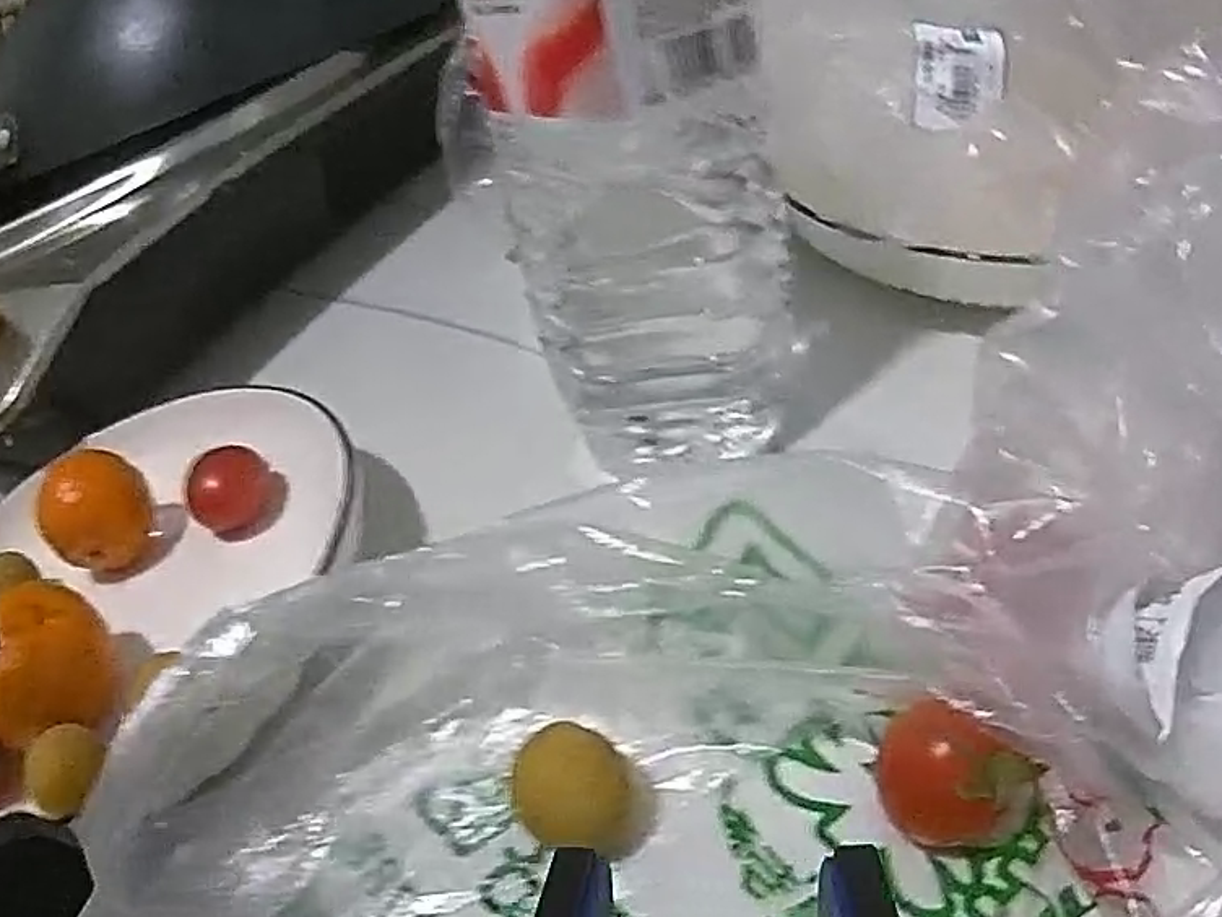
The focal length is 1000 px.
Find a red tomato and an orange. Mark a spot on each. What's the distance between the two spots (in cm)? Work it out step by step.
Red tomato: pixel (956, 784), depth ~ 17.5 cm
Orange: pixel (98, 512), depth ~ 26.0 cm
Difference across the image ~ 23.7 cm
Depth difference = 26.0 - 17.5 = 8.5 cm
Total distance = sqrt(difference across the image**2 + depth difference**2) = sqrt(23.7**2 + 8.5**2) = 25.2 cm
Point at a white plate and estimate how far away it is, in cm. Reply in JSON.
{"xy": [153, 608], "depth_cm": 26.8}
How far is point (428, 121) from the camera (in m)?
0.464
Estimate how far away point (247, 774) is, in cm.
20.7
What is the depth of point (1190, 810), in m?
0.158
